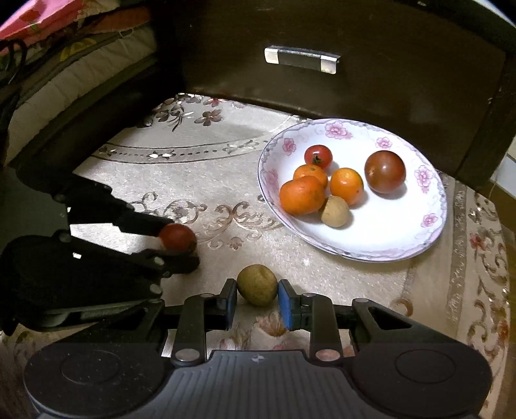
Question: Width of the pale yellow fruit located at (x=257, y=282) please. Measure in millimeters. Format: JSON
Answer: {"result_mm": 25}

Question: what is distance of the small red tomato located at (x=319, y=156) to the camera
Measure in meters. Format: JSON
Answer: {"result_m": 0.211}

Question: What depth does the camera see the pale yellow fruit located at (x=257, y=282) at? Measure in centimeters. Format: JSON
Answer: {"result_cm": 13.4}

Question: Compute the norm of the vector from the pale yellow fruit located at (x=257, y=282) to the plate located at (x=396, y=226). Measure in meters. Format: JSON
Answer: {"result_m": 0.137}

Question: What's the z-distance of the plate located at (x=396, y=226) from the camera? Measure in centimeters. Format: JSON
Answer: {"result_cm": 18.6}

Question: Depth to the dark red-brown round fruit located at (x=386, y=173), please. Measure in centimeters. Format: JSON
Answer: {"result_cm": 18.8}

